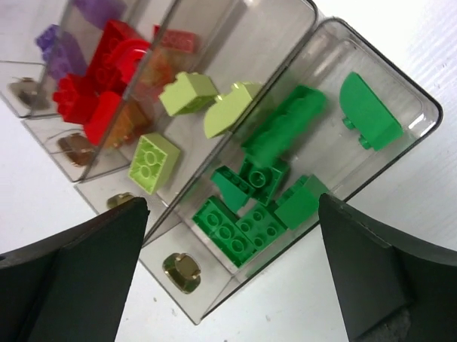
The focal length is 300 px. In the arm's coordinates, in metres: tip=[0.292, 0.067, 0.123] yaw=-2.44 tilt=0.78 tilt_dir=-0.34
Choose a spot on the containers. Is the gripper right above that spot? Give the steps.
Containers: at (219, 285)
Spot straight below the gripper: (284, 168)
Offset right in the image ~ -0.062 m
Offset up in the image ~ -0.118 m
Image right, in the arm's axes = (cos(yaw), sin(yaw)) = (cos(-2.44), sin(-2.44)) = (-0.764, -0.645)
Image up, in the arm's axes = (-sin(yaw), cos(yaw)) = (0.645, -0.764)
Move = offset right * image right + offset up * image up = -0.062 * (-0.764, -0.645) + (-0.118) * (0.645, -0.764) = (-0.029, 0.130) m
New position = tip + move = (0.292, 0.067) + (-0.029, 0.130) = (0.263, 0.197) m
Distance to move = sqrt((-0.029)**2 + 0.130**2) = 0.133 m
Lined up (within 0.02 m)? 0.133 >= 0.02, so no
